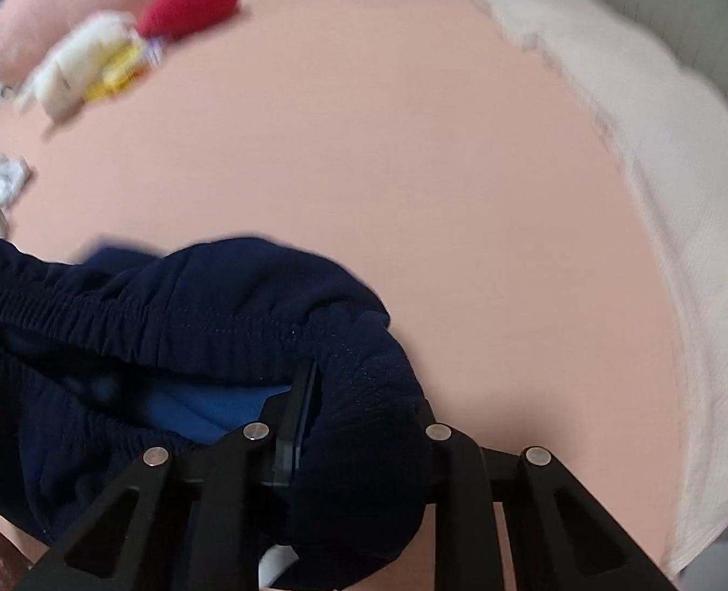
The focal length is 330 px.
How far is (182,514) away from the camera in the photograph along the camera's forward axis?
5.8 cm

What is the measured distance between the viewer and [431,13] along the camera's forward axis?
364 millimetres

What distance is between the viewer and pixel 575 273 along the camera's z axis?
0.612ft

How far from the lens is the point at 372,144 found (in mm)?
230

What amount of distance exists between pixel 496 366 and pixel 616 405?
90 millimetres

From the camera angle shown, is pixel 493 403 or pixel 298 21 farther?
pixel 298 21

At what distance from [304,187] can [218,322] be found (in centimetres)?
12.3

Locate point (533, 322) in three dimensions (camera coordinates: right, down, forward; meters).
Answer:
(0.097, 0.015, 0.173)

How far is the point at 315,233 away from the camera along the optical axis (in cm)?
19.6

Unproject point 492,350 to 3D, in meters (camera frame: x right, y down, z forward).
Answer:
(0.068, 0.029, 0.167)

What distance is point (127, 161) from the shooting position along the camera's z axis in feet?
0.766

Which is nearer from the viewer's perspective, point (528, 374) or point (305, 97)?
point (528, 374)

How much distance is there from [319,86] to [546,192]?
22.2cm

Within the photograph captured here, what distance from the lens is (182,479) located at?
6.2cm

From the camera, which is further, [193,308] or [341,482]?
[193,308]

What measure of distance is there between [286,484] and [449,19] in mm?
554

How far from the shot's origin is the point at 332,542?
61 millimetres
